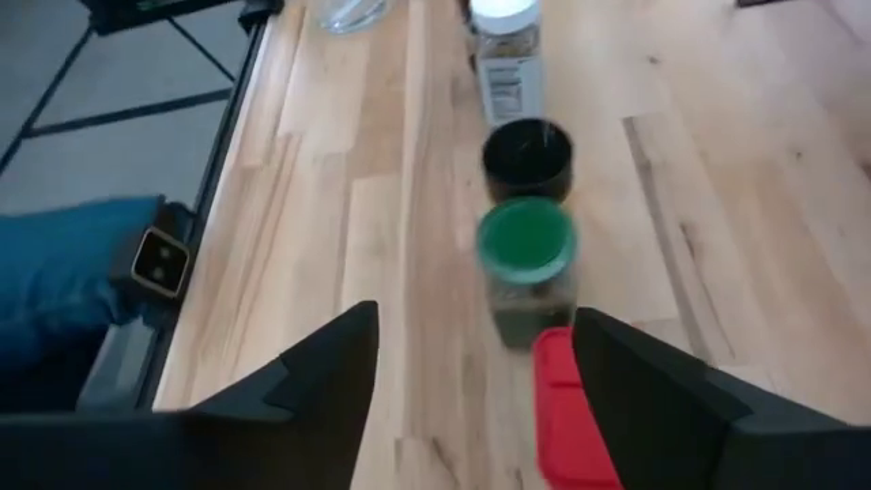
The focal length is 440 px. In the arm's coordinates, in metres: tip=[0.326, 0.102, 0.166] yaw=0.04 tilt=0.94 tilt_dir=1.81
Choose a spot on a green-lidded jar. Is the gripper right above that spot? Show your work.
Green-lidded jar: at (527, 237)
Where the gripper would land: (535, 435)
Error right in the picture ~ 0.013 m
Error up in the picture ~ 0.064 m
Picture right, in the arm's axes = (cos(yaw), sin(yaw)) = (cos(0.04), sin(0.04)) = (0.999, 0.040)
Picture up, in the arm's axes = (-sin(yaw), cos(yaw)) = (-0.040, 0.999)
Move = error right * picture right + error up * picture up = 0.013 * (0.999, 0.040) + 0.064 * (-0.040, 0.999) = (0.010, 0.064) m
New position = tip + move = (0.326, 0.102) + (0.010, 0.064) = (0.336, 0.166) m
Distance to move = sqrt(0.010**2 + 0.064**2) = 0.065 m
Lined up (within 0.02 m)? 0.065 >= 0.02, so no
